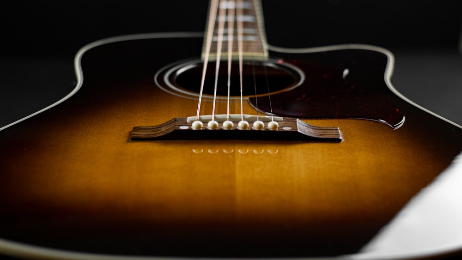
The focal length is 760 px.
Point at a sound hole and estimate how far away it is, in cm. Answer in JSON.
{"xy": [251, 78], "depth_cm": 71.1}
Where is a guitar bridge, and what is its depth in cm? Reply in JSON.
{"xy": [237, 132], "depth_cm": 55.7}
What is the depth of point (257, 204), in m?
0.487
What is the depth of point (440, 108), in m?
0.810
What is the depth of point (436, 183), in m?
0.512
